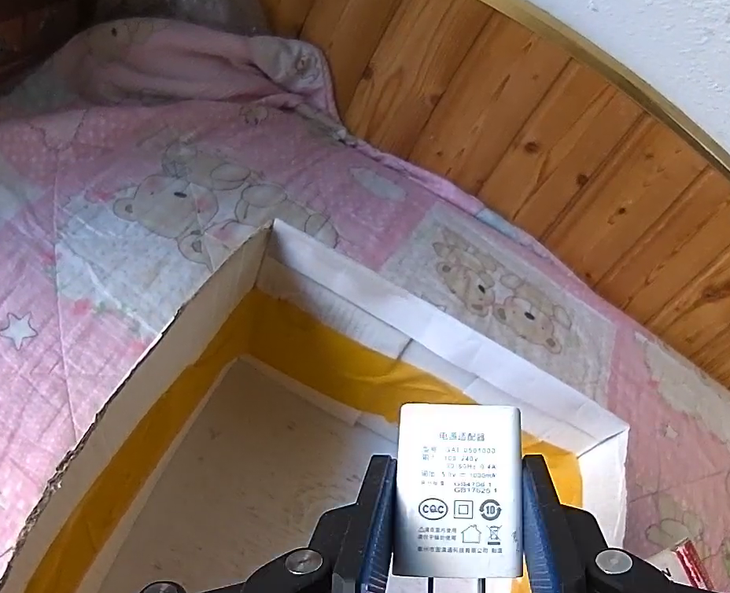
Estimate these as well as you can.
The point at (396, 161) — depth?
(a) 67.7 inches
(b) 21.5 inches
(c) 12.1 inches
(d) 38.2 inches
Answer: b
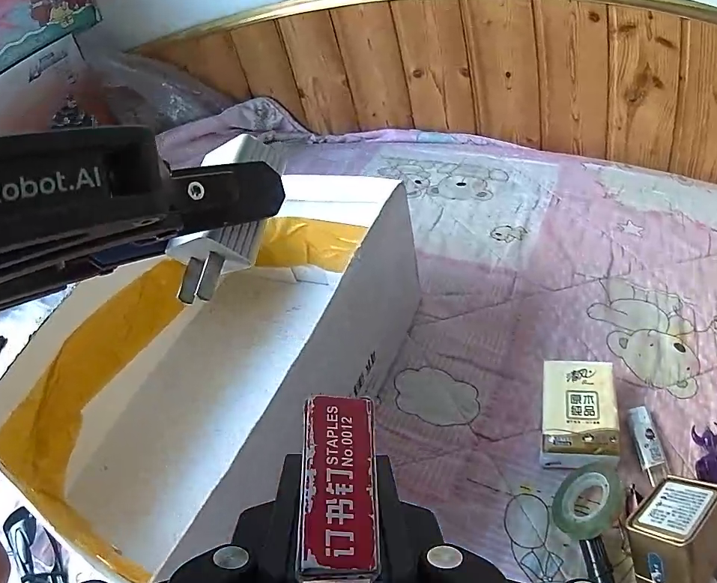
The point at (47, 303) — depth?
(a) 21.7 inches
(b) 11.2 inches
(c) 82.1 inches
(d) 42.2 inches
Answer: a
